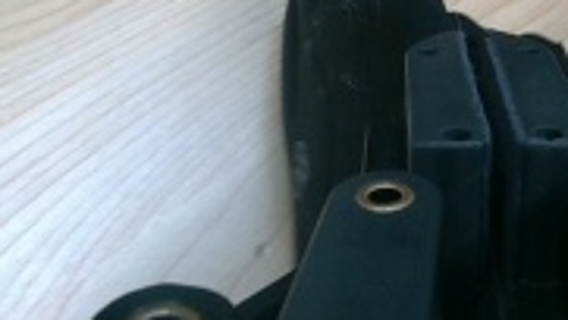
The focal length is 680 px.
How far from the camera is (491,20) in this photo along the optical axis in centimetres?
26.0

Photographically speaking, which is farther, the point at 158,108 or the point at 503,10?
the point at 503,10

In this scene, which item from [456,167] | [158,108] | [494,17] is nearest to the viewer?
[456,167]

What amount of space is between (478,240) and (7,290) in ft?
0.45

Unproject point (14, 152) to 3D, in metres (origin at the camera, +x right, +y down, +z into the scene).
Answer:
(-0.071, -0.003, 0.204)

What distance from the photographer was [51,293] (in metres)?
0.18

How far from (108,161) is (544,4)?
182 millimetres

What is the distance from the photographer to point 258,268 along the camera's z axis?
0.637ft

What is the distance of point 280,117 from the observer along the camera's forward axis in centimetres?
22.1

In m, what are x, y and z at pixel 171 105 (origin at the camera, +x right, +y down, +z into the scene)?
(-0.033, -0.017, 0.218)

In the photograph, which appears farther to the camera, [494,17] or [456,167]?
[494,17]

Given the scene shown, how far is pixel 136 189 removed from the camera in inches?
7.97

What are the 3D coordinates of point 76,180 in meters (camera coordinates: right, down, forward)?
(-0.055, 0.005, 0.202)

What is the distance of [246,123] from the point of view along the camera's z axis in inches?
8.59

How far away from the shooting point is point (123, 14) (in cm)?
23.5

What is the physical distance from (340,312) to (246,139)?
6.19 inches

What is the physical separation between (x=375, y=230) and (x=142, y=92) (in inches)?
6.28

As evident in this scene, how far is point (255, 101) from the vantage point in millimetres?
223

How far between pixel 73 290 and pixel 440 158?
129 mm

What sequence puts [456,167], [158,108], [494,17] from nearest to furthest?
[456,167] < [158,108] < [494,17]

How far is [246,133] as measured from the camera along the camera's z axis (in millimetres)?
216

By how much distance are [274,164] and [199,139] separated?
2.3 centimetres

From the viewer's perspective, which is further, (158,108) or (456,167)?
(158,108)
